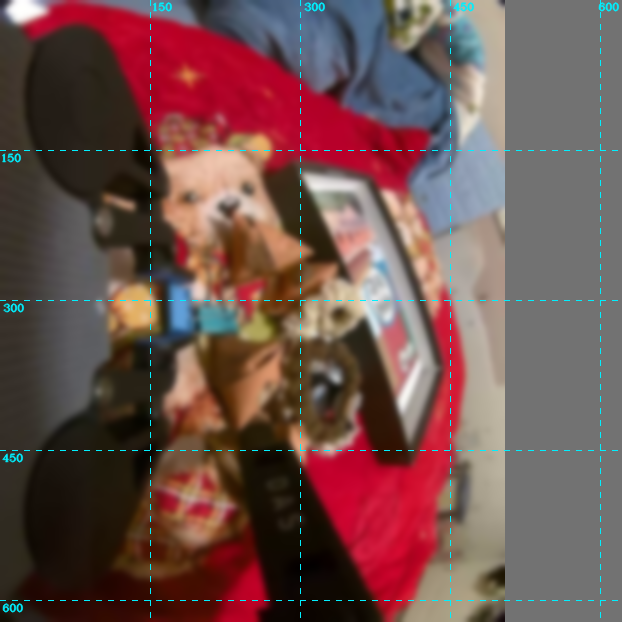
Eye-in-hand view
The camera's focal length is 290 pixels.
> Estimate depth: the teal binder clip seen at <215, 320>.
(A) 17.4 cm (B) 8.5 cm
A
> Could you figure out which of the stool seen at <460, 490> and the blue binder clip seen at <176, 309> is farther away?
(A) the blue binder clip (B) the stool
B
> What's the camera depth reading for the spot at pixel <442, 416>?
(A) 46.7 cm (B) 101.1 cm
A
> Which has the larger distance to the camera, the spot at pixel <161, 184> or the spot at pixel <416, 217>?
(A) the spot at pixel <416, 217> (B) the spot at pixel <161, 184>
A
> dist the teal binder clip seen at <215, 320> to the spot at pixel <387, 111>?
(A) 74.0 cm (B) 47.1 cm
A
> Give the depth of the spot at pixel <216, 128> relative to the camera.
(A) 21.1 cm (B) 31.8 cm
A
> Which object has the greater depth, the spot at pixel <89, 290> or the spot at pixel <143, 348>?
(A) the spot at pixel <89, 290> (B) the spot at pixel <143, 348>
B
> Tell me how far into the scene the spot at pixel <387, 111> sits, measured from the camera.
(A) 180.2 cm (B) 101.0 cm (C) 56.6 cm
C
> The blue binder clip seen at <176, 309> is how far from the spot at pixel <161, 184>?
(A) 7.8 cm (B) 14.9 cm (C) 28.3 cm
A
